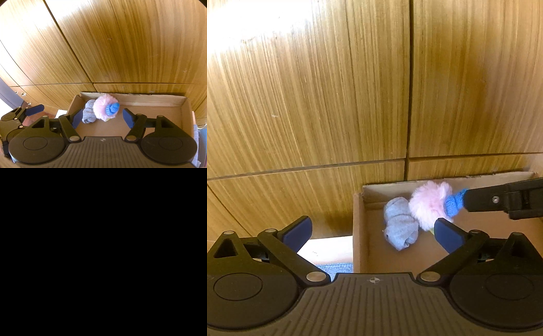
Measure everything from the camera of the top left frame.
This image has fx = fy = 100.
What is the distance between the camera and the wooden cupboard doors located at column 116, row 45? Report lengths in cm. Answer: 14.9 cm.
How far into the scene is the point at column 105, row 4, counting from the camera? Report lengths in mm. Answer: About 100 mm.
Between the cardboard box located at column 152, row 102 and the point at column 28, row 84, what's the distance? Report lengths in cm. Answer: The distance is about 46.2 cm.
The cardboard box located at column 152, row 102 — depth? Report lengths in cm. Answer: The camera is 20.5 cm from the cardboard box located at column 152, row 102.
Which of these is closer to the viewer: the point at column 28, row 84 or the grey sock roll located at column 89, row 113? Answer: I'd say the grey sock roll located at column 89, row 113.
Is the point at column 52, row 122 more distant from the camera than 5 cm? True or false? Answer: True.
